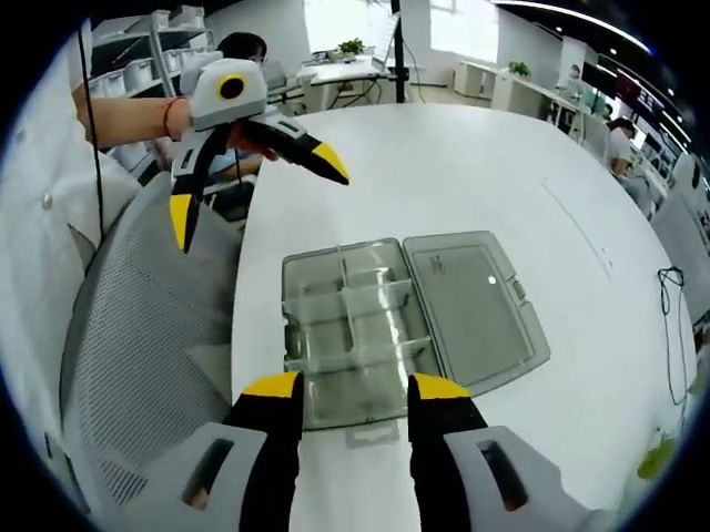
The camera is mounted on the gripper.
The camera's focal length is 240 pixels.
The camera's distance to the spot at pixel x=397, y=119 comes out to 21.0 inches.
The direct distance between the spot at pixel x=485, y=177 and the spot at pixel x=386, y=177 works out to 7.3 inches.
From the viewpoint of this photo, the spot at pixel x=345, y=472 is 5.8 inches away.
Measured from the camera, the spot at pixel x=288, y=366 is 6.5 inches away.
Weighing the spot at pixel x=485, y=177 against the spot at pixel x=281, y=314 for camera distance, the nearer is the spot at pixel x=281, y=314.
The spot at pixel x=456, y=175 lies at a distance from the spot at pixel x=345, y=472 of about 17.6 inches.
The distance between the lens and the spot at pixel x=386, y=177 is 14.4 inches.
